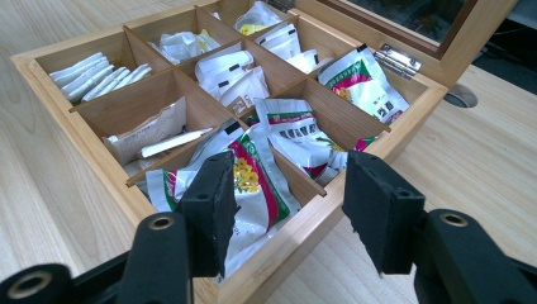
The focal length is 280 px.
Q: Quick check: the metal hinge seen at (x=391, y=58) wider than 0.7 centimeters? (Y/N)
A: Y.
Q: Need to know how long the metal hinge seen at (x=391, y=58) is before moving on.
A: 3.7 centimeters.
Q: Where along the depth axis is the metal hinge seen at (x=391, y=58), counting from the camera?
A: 23.0 centimeters.
